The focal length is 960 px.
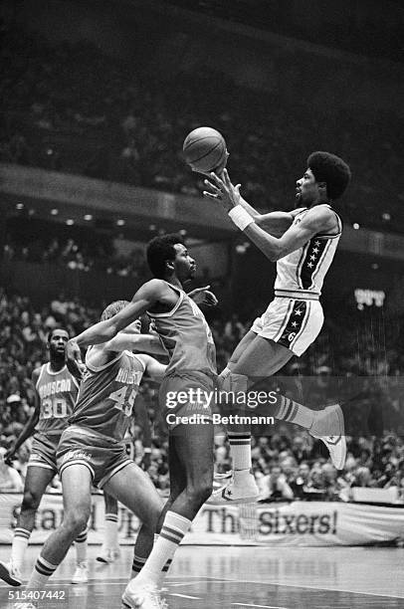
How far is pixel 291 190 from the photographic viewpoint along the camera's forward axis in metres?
21.8

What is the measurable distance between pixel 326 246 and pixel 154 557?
2.30 m

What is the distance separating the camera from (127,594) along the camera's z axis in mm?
5555

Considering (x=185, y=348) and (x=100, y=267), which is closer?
(x=185, y=348)

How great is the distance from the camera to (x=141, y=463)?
14195 mm

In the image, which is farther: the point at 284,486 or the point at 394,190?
the point at 394,190

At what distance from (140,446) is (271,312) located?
847 cm

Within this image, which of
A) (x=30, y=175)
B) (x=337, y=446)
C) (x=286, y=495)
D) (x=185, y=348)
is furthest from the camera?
(x=30, y=175)

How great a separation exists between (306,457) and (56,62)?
39.9 feet

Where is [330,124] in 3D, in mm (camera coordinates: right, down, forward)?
(2998, -4179, 22234)

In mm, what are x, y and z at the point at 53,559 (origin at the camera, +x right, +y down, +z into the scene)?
(-919, 1578, 5906)

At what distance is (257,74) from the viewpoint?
23.7 m

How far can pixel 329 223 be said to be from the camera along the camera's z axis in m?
6.17

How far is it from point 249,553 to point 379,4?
1263 cm

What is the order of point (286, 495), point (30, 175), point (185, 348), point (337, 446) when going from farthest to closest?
point (30, 175)
point (286, 495)
point (337, 446)
point (185, 348)

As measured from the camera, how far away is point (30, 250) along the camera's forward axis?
21.7 meters

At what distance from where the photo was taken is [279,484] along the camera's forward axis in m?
15.0

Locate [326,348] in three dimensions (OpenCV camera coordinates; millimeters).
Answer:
(2648, 939, 20266)

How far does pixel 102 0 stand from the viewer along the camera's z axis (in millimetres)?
24000

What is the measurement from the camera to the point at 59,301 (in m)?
21.2

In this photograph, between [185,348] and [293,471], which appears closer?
[185,348]

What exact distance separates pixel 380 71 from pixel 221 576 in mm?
14601

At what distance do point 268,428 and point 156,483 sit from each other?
18.0 feet
